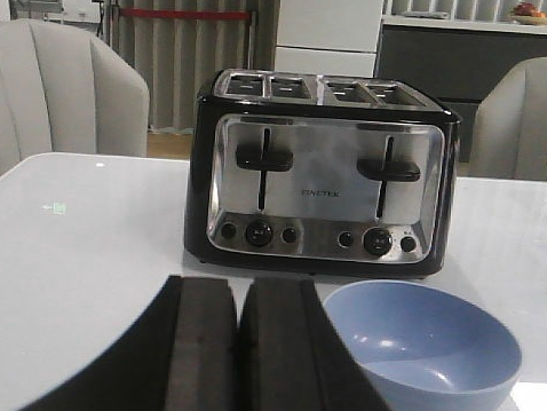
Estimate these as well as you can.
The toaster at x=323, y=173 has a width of 9.9 inches.
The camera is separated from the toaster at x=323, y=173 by 21.0 inches.
